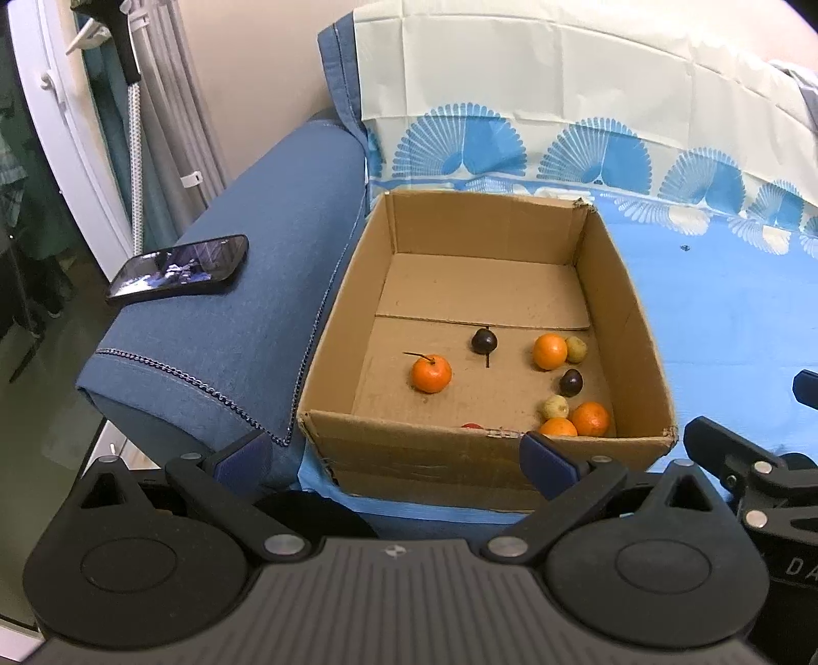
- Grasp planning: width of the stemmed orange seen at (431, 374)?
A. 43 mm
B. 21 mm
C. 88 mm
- A. 43 mm
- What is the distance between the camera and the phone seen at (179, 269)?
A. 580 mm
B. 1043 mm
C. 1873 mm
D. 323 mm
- D. 323 mm
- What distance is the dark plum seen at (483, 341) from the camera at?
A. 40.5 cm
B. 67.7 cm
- A. 40.5 cm
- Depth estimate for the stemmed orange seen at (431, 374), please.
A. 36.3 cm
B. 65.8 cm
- A. 36.3 cm
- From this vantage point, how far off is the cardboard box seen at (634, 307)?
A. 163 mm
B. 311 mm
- B. 311 mm
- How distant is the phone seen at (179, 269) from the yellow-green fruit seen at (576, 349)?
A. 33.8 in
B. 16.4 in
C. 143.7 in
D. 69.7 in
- B. 16.4 in
